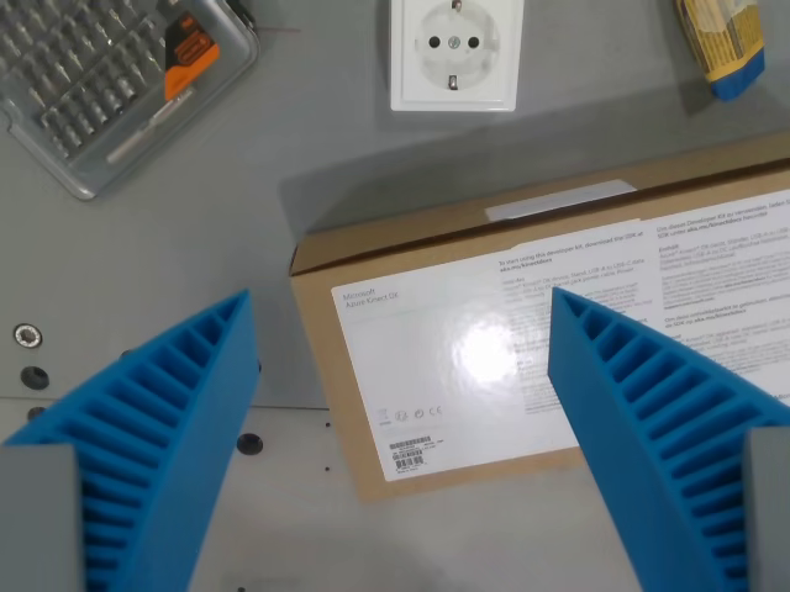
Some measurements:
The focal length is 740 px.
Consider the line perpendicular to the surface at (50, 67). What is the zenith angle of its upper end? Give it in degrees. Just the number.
2
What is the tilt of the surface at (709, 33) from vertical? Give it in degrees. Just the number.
59
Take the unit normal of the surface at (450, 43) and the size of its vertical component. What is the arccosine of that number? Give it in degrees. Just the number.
8
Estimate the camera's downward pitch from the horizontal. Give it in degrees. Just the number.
65
